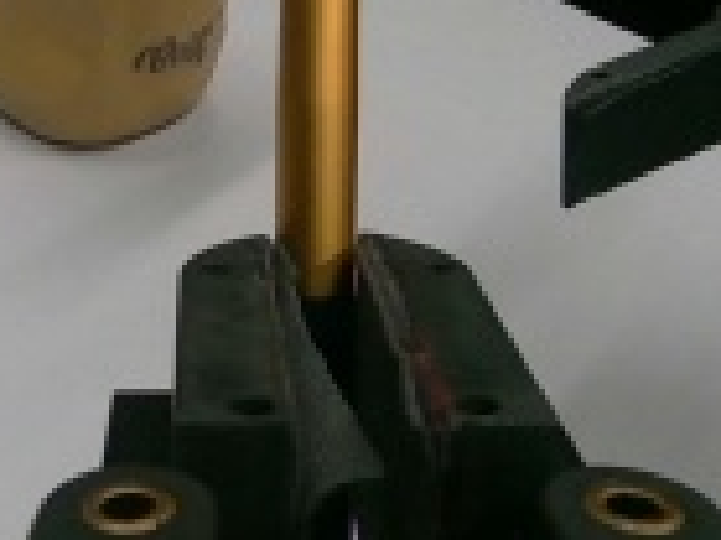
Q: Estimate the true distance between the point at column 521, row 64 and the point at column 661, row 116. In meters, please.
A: roughly 0.271 m
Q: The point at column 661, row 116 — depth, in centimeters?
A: roughly 22.0 cm
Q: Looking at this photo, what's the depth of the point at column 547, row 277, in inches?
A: roughly 14.7 in
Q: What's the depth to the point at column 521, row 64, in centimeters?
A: roughly 48.4 cm
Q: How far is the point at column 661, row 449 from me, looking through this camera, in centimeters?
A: roughly 32.8 cm
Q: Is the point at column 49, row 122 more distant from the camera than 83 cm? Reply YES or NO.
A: NO
